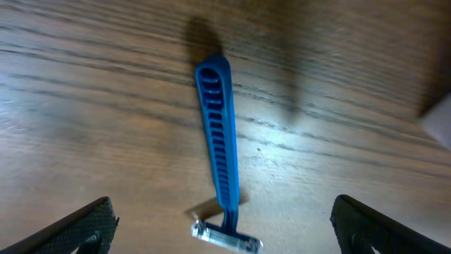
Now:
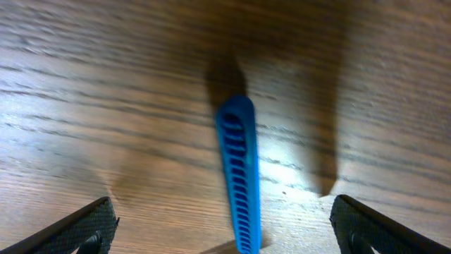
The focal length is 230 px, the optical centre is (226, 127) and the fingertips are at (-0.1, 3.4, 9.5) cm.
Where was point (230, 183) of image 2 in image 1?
[209, 137]
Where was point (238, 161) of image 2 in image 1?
[217, 114]
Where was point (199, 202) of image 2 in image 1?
[183, 161]
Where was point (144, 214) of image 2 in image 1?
[133, 174]
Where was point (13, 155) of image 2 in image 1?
[3, 116]
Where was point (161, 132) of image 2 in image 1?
[147, 92]
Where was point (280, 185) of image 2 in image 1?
[255, 143]
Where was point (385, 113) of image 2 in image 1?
[343, 74]
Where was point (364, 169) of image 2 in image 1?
[327, 126]
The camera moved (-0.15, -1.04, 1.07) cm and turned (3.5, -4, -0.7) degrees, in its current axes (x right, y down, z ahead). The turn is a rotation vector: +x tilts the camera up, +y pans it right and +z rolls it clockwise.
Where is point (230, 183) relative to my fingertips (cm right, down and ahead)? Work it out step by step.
In image 1: (209, 137)
Lens distortion: small
With the camera's turn undone = (209, 137) rotated by (-3.5, 4, 0.7) degrees = (225, 151)
Shift in y = 151 − 183 = -32 px
Pixels from centre = 151 − 127 = 24 px
Depth = (focal length × move down − pixels from centre × move ahead) ÷ shift = (230 × (-1.04) − 24 × 1.07) ÷ (-32) = (-239.2 − 25.68) ÷ (-32) = -264.88 ÷ (-32) = 8.3 cm
Right of the camera = (x − centre x) × depth ÷ focal length = (230 − 226) × 8.3 ÷ 230 = 0.1 cm
Down from the camera = (y − centre y) × depth ÷ focal length = (183 − 127) × 8.3 ÷ 230 = 2.0 cm
From the fingertips = (right, down, depth) − fingertips = (0.1, 2.0, 8.3) − (-0.1, 3.4, 9.5) = (0.2, -1.4, -1.2) cm
Between the fingers? maybe
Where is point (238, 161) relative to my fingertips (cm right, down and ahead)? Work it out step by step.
In image 1: (217, 114)
Lens distortion: small
With the camera's turn undone = (217, 114) rotated by (-3.5, 4, 0.7) degrees = (233, 128)
Shift in y = 128 − 161 = -33 px
Pixels from centre = 128 − 127 = 1 px
Depth = (focal length × move down − pixels from centre × move ahead) ÷ shift = (230 × (-1.04) − 1 × 1.07) ÷ (-33) = (-239.2 − 1.07) ÷ (-33) = -240.27 ÷ (-33) = 7.3 cm
Right of the camera = (x − centre x) × depth ÷ focal length = (238 − 226) × 7.3 ÷ 230 = 0.4 cm
Down from the camera = (y − centre y) × depth ÷ focal length = (161 − 127) × 7.3 ÷ 230 = 1.1 cm
From the fingertips = (right, down, depth) − fingertips = (0.4, 1.1, 7.3) − (-0.1, 3.4, 9.5) = (0.5, -2.3, -2.2) cm
Between the fingers? no
